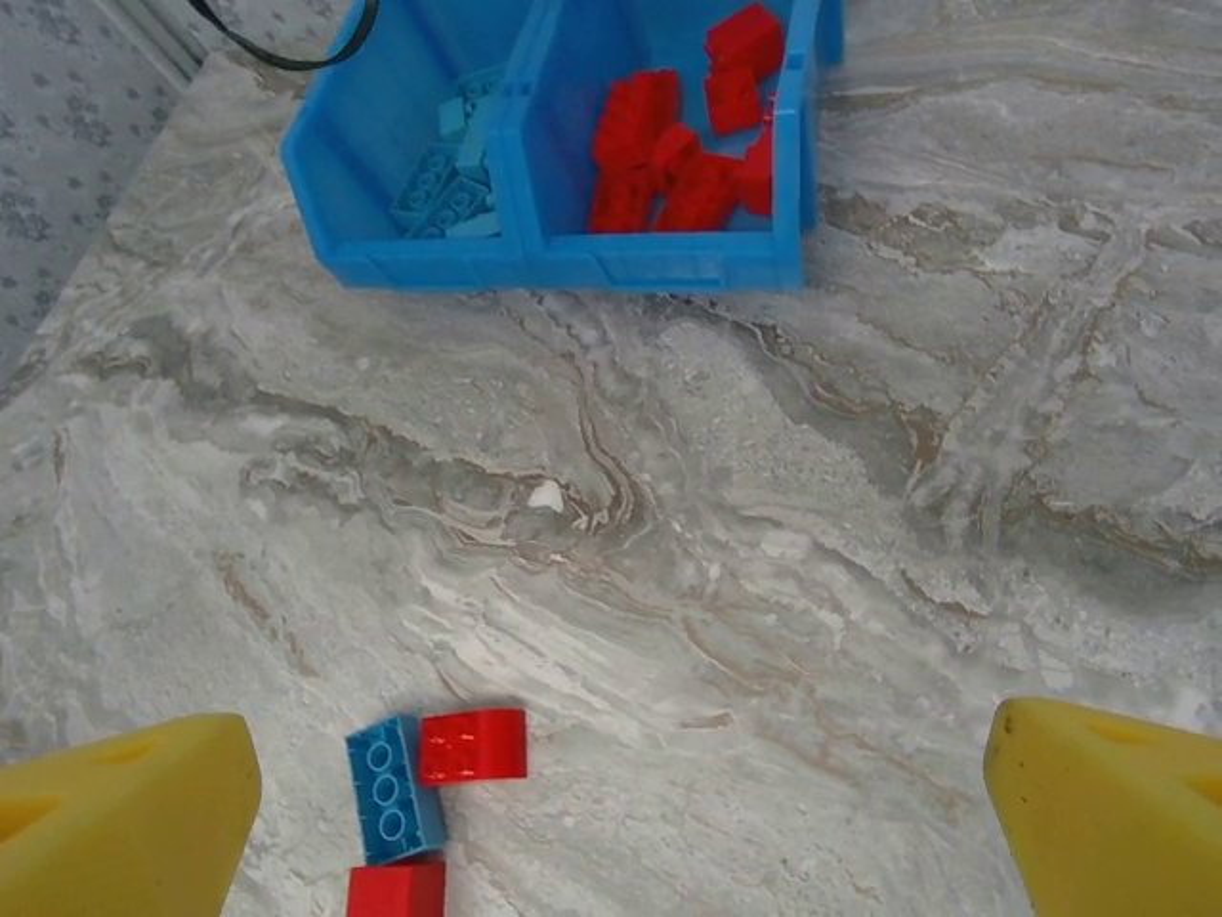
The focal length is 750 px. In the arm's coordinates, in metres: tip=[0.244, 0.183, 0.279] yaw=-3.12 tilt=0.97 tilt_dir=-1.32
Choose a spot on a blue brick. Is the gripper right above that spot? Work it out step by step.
Blue brick: pixel (392, 788)
Where the gripper would land: (815, 819)
Gap right in the picture ~ -0.196 m
Gap up in the picture ~ 0.018 m
Picture right, in the arm's axes = (cos(yaw), sin(yaw)) = (cos(-3.12), sin(-3.12)) = (-1.000, -0.022)
Picture up, in the arm's axes = (-sin(yaw), cos(yaw)) = (0.022, -1.000)
Move = gap right * picture right + gap up * picture up = -0.196 * (-1.000, -0.022) + 0.018 * (0.022, -1.000) = (0.196, -0.014) m
Target = tip + move = (0.244, 0.183) + (0.196, -0.014) = (0.440, 0.169) m
Distance to move = sqrt(0.196**2 + (-0.014)**2) = 0.196 m
Lined up (within 0.02 m)? 0.196 >= 0.02, so no
